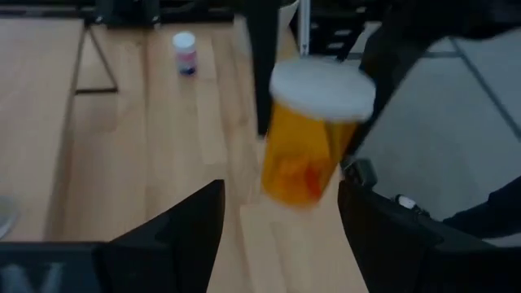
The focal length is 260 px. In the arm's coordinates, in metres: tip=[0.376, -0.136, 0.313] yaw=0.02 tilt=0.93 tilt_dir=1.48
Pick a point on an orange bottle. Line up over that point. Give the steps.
Orange bottle: at (305, 134)
Where the gripper would land: (237, 282)
Gap right in the image: about 0.006 m
Gap up in the image: about 0.021 m
Image right, in the arm's axes = (cos(yaw), sin(yaw)) = (cos(0.02), sin(0.02)) = (1.000, 0.020)
Image up, in the arm's axes = (-sin(yaw), cos(yaw)) = (-0.020, 1.000)
Move = gap right * image right + gap up * image up = 0.006 * (1.000, 0.020) + 0.021 * (-0.020, 1.000) = (0.006, 0.021) m
Target = tip + move = (0.376, -0.136) + (0.006, 0.021) = (0.382, -0.115) m
Distance to move = sqrt(0.006^2 + 0.021^2) = 0.022 m
Lined up to begin with (within 0.02 m)? 0.022 >= 0.02, so no
